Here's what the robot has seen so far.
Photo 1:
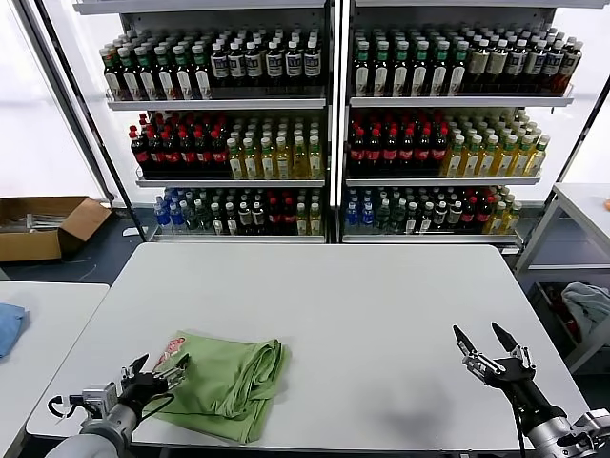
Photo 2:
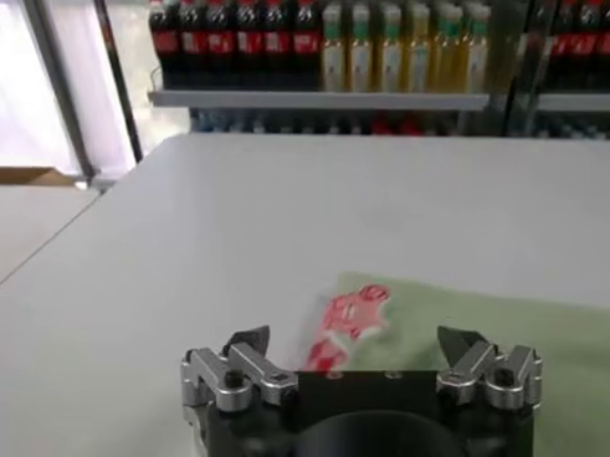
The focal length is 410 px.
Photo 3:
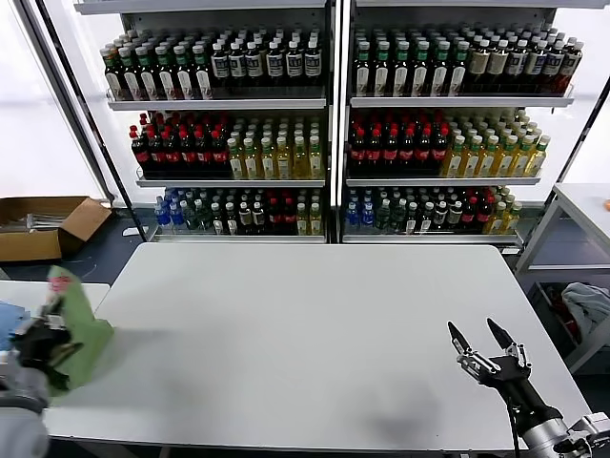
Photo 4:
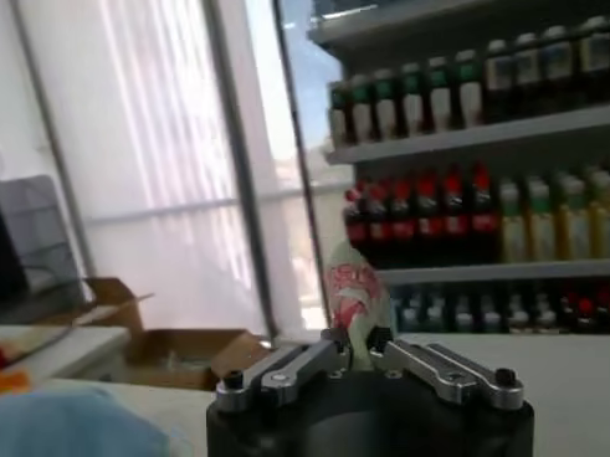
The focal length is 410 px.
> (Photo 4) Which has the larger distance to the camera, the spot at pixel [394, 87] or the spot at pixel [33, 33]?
the spot at pixel [33, 33]
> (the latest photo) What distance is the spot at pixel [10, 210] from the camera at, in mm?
about 2382 millimeters
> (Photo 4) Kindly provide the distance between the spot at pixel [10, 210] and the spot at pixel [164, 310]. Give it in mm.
about 1011 millimeters
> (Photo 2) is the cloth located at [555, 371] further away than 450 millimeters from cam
no
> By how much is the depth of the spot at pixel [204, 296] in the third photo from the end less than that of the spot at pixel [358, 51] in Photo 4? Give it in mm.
1063 millimeters
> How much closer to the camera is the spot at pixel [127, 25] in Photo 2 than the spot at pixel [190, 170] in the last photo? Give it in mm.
584 millimeters
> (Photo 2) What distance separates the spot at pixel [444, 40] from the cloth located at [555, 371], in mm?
about 967 millimeters
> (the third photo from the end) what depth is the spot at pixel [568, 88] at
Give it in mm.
about 1030 millimeters
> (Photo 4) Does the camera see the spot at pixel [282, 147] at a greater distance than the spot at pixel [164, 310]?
no
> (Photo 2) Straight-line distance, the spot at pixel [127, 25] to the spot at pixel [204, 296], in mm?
about 1639 millimeters
